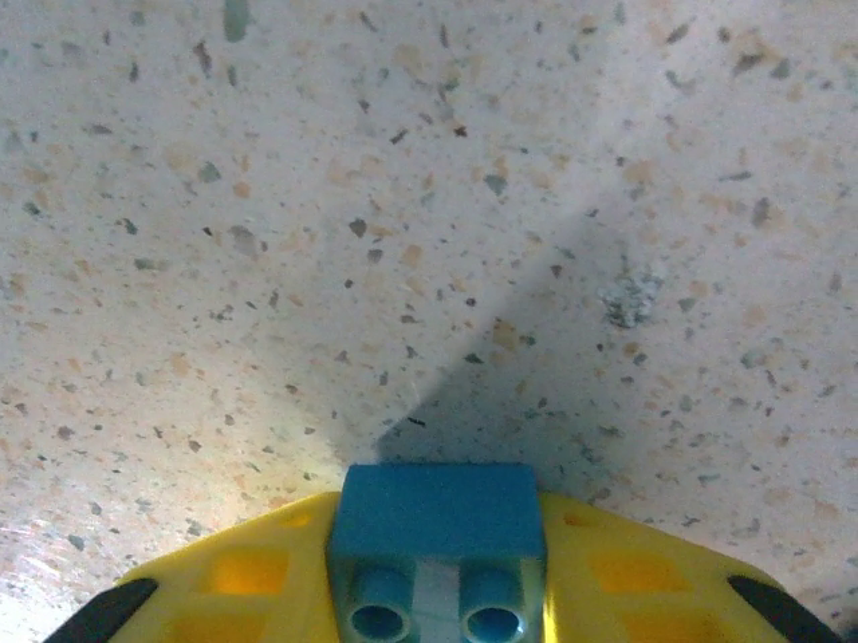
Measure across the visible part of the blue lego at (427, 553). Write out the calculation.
Real size ≈ 3.0 cm
Edges: (327, 553), (546, 553)
Size in pixels = 546 - 327 = 219 px
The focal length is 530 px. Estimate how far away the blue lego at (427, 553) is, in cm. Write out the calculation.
Depth = focal length * real size / size in pixels = 530 * 3.0 / 219 = 7.3 cm
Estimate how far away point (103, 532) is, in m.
0.105
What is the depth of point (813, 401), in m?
0.080
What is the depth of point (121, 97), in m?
0.069
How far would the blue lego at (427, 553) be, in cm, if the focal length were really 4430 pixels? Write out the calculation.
Depth = focal length * real size / size in pixels = 4430 * 3.0 / 219 = 60.7 cm
